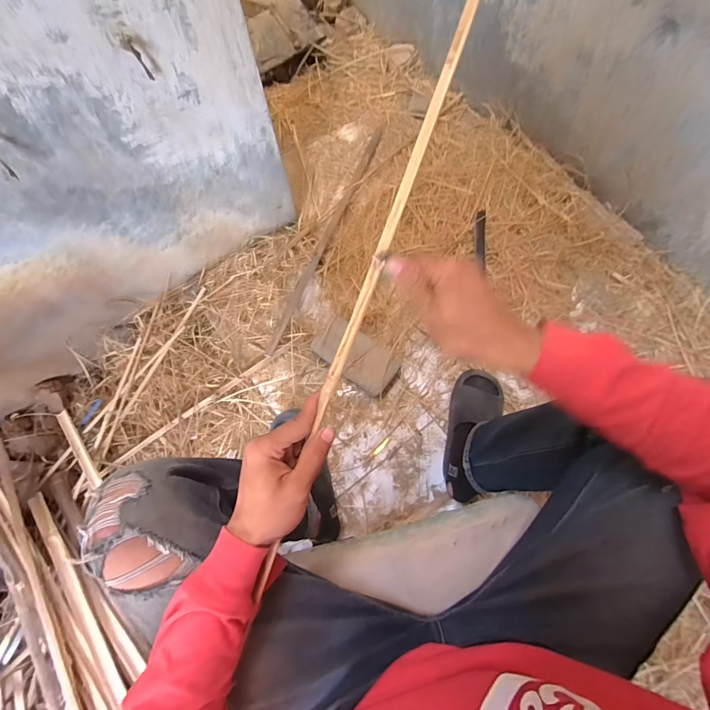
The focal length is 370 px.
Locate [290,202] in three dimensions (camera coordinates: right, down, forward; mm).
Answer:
(-173, -407, 988)

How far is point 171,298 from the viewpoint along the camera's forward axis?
955 mm

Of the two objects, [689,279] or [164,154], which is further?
[689,279]

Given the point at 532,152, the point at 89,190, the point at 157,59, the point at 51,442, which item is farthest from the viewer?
the point at 532,152

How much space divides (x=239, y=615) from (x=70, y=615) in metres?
0.70

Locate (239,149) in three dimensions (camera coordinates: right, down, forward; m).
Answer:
(-0.244, -0.432, 0.779)

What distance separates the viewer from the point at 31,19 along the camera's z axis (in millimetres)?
456

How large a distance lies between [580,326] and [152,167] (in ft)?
3.42

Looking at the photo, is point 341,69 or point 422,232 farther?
point 341,69

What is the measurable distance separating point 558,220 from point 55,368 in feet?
4.49

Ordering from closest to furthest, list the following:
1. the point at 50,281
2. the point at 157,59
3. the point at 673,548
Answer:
the point at 673,548 < the point at 157,59 < the point at 50,281

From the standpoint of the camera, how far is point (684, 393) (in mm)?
292

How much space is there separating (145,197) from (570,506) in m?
0.88

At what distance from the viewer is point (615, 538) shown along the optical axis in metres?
0.40

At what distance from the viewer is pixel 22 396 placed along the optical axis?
0.92 meters

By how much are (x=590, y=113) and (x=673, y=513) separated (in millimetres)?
1015

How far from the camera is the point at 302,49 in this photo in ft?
4.04

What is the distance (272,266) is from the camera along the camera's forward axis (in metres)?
1.01

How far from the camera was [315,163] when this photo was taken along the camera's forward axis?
1.15 metres

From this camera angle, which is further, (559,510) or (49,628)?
(49,628)

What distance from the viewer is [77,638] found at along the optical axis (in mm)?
743

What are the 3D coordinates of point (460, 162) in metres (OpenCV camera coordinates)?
(0.312, -0.572, 1.099)

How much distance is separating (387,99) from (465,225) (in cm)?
55.4
